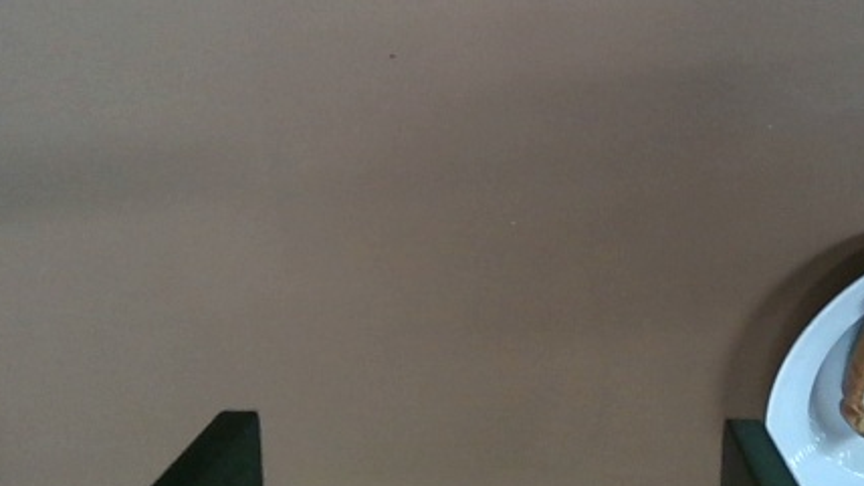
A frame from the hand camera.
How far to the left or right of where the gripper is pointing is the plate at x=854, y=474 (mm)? right: 219 mm
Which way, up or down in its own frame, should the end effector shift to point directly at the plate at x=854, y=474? down
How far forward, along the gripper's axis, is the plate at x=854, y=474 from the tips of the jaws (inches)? 13.5 in
